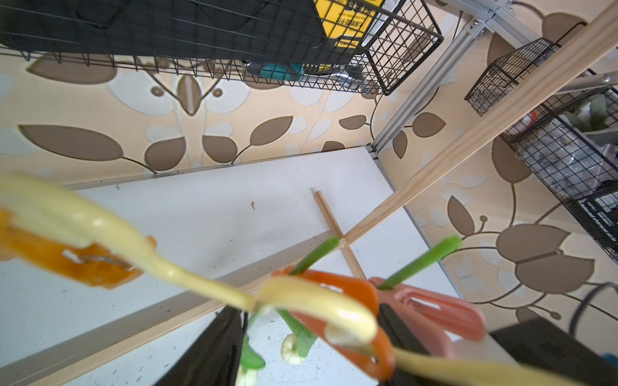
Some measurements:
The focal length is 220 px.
The range from the camera to the surface at 98,181 is 40.4 centimetres.
The range from the camera to the surface at 391,166 is 78.2 centimetres.
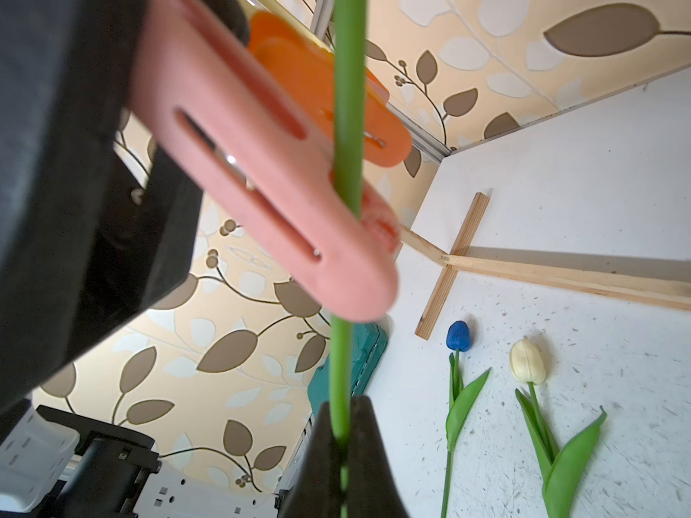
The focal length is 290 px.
The range from the camera to the surface at 494,373 is 38.2 centimetres.
The range from the camera to the surface at 213,417 is 73.4 centimetres.
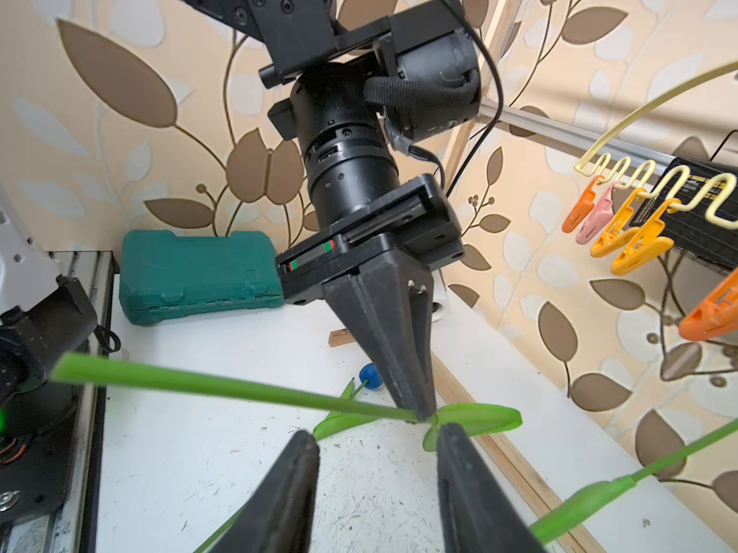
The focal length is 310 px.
The range from the camera to the surface at 211,130 is 53.9 centimetres.
The range from the camera to the surface at 86,255 is 54.8 centimetres.
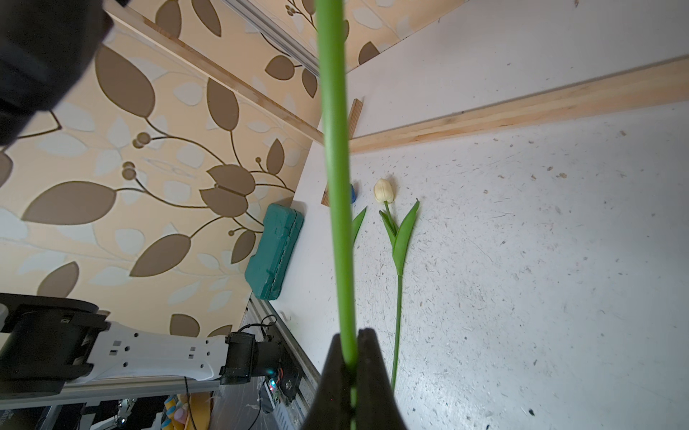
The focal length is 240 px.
The range from the camera to the surface at 312,91 is 84.0 centimetres.
The range from the camera to the surface at 299,376 is 48.1 centimetres.
